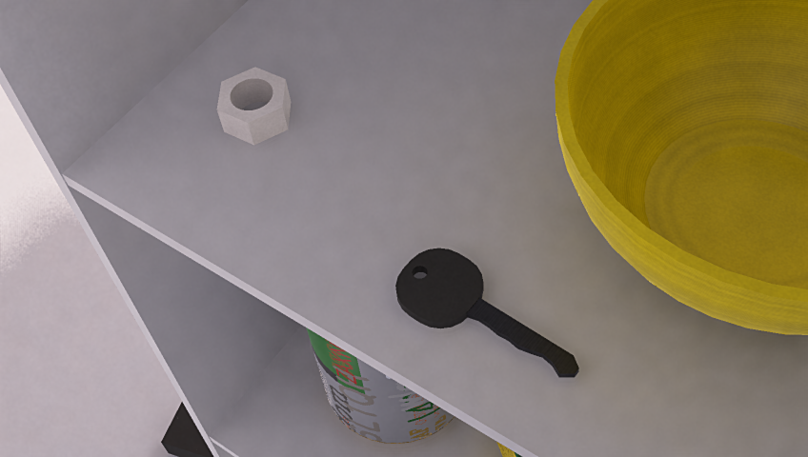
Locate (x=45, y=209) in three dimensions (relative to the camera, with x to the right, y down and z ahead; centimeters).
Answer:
(-27.8, -1.4, 78.1)

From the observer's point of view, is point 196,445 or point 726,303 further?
point 196,445

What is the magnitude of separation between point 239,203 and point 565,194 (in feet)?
0.300

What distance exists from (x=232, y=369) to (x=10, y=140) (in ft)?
1.566

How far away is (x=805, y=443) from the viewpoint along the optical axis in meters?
0.232

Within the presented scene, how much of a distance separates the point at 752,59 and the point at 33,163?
66.0cm

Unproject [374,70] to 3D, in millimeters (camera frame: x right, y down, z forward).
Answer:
(-9, -49, 311)

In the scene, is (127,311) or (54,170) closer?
(54,170)

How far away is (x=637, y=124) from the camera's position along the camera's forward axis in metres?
0.275

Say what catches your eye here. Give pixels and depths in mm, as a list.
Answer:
- nut [251, 93]: 304 mm

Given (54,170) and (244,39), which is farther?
(244,39)

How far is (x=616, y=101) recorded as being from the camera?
270 millimetres

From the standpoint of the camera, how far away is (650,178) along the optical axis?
27.3 centimetres

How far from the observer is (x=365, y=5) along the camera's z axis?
0.328m

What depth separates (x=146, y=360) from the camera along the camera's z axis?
697 mm

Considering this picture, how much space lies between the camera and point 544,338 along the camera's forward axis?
25.0cm

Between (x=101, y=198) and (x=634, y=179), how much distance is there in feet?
0.493

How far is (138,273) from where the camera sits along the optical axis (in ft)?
1.149
